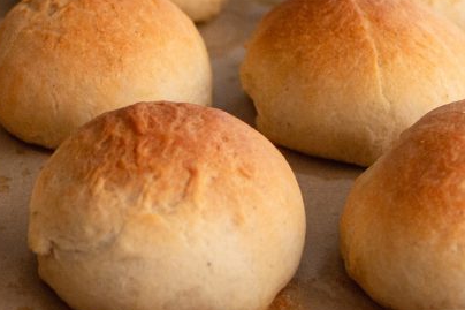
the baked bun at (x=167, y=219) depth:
72.3cm
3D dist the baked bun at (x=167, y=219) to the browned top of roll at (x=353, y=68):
12.0cm
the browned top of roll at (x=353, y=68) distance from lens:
80.6cm
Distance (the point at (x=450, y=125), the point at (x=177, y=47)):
12.7cm
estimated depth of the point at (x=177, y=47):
82.0cm
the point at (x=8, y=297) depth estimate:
74.1cm
